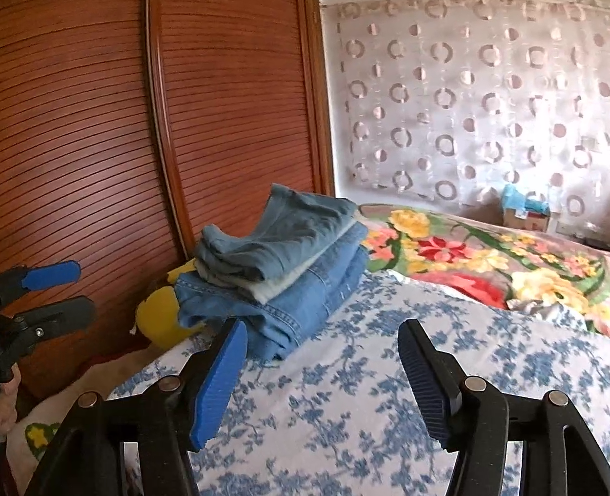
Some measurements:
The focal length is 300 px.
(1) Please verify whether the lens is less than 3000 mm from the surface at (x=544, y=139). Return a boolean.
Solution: true
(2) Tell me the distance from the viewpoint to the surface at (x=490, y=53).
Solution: The depth is 1346 mm.
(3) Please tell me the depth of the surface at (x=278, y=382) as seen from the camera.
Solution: 333 mm.
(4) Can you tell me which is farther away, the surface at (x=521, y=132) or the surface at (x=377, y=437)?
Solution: The surface at (x=521, y=132) sits farther back.
